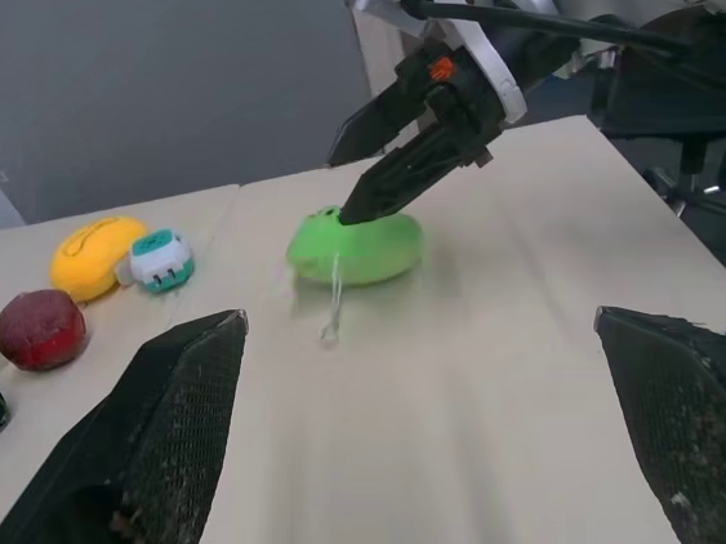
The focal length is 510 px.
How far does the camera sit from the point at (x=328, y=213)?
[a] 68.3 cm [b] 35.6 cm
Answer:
b
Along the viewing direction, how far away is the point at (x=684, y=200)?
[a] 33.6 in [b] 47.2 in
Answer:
b
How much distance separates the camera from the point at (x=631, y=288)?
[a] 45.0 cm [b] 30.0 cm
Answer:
b
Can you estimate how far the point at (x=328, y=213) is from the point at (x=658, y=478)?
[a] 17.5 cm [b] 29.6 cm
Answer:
b
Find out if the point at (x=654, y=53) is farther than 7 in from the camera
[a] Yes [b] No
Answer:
a
